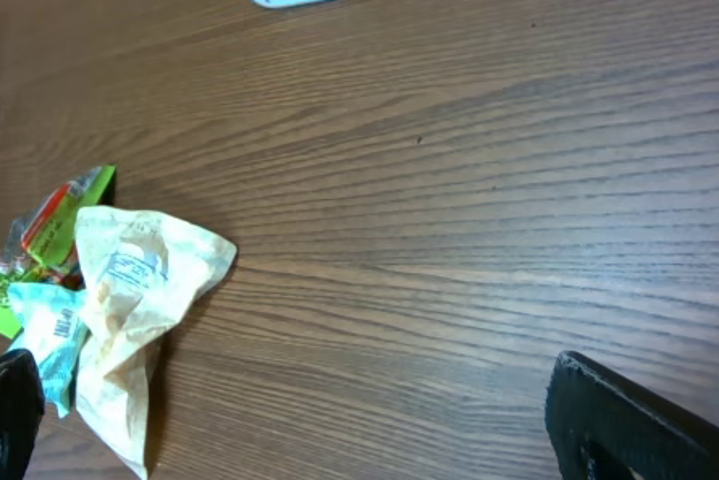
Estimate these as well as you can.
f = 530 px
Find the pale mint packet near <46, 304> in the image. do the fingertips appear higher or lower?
lower
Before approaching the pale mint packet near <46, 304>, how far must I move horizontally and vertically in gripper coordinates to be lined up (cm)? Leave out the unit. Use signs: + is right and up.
(-20.4, -19.6)
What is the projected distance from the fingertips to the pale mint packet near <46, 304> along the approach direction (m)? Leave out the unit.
0.278
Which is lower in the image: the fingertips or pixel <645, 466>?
pixel <645, 466>
